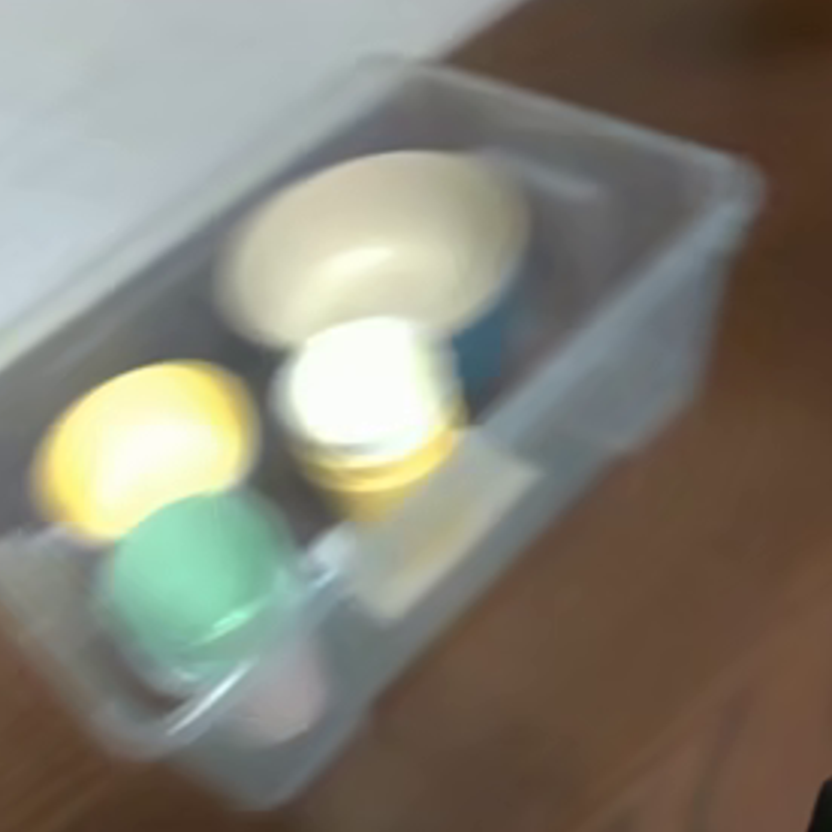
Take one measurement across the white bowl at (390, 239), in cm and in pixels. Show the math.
True span ≈ 16.8 cm
Opposite edges: (224, 256), (522, 239)
Span in pixels = √((522 − 224)² + (256 − 239)²) = 298 px
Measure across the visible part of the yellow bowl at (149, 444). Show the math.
True span ≈ 12.7 cm
Opposite edges: (35, 492), (248, 400)
Span in pixels = √((248 − 35)² + (492 − 400)²) = 232 px
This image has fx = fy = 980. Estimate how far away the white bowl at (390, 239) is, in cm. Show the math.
Depth = focal length × true span ÷ span in pixels = 980 × 16.8 ÷ 298 = 55.2 cm
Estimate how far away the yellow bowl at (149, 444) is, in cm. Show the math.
Depth = focal length × true span ÷ span in pixels = 980 × 12.7 ÷ 232 = 53.6 cm
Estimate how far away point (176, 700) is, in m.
0.426
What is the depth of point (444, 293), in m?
0.581
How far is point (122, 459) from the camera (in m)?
0.564
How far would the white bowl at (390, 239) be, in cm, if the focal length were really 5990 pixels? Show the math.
Depth = focal length × true span ÷ span in pixels = 5990 × 16.8 ÷ 298 = 337.7 cm
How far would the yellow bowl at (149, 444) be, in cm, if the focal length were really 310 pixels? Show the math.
Depth = focal length × true span ÷ span in pixels = 310 × 12.7 ÷ 232 = 17.0 cm
